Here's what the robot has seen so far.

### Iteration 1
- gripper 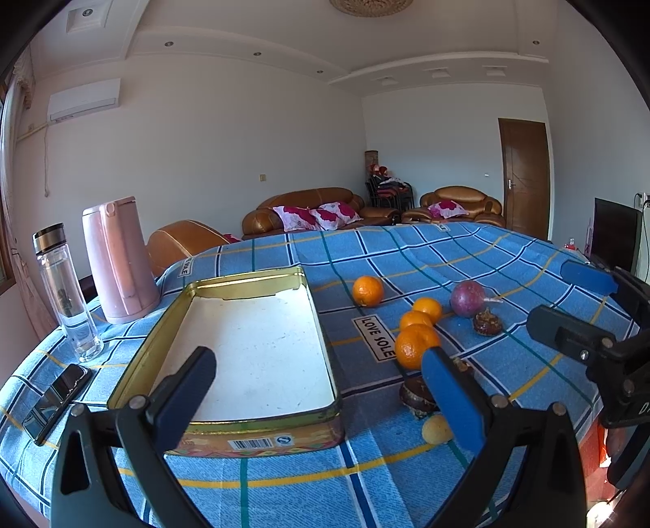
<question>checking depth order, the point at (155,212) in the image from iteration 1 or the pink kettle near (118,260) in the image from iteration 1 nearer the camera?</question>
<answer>The pink kettle near (118,260) in the image from iteration 1, by the look of it.</answer>
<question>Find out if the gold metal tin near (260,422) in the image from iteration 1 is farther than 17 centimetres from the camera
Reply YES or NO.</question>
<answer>NO</answer>

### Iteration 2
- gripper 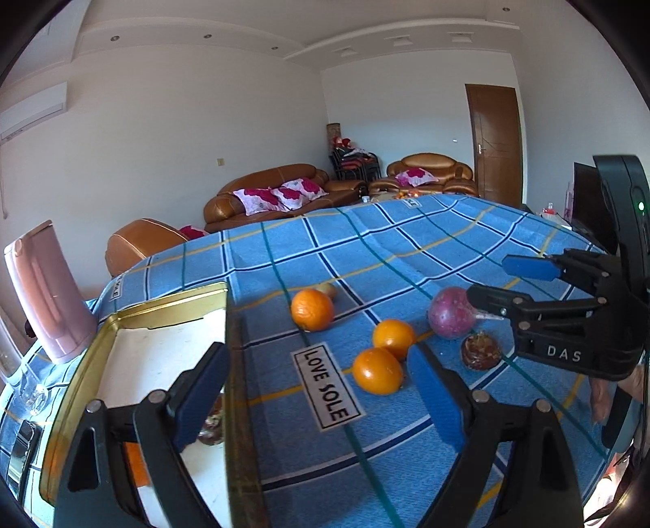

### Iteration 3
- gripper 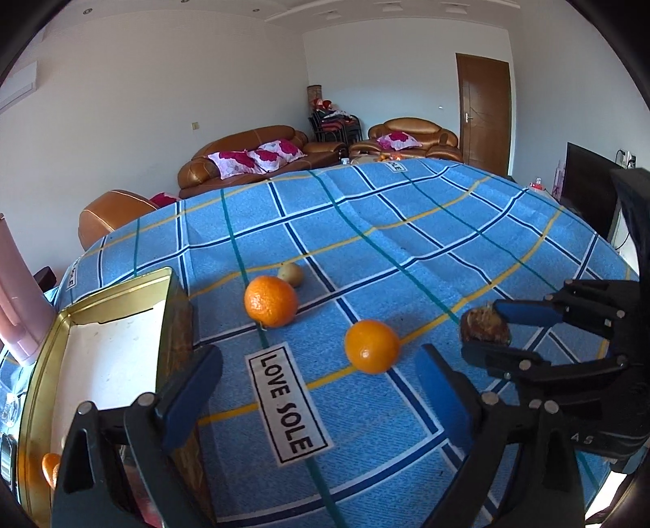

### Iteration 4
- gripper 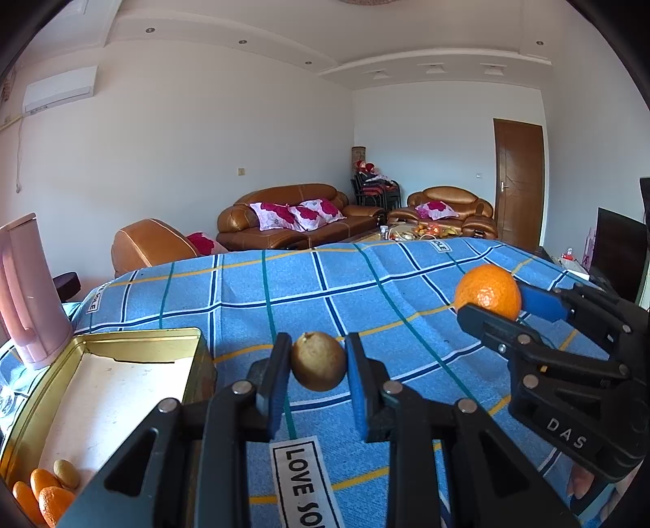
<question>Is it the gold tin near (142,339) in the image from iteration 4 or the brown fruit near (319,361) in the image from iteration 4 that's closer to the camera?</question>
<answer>Pretty sure it's the brown fruit.</answer>
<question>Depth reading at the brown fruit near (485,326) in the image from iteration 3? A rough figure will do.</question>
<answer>Looks like 13 centimetres.</answer>
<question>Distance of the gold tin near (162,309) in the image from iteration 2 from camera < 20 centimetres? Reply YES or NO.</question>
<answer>NO</answer>
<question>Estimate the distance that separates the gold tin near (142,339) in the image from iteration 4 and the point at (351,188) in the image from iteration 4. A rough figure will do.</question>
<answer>Roughly 438 centimetres.</answer>
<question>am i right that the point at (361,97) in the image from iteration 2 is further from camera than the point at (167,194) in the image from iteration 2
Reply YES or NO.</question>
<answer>YES</answer>
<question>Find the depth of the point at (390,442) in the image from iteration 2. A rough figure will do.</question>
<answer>14 centimetres, roughly.</answer>
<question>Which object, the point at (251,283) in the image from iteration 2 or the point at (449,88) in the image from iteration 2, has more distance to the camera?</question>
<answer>Farther: the point at (449,88) in the image from iteration 2</answer>
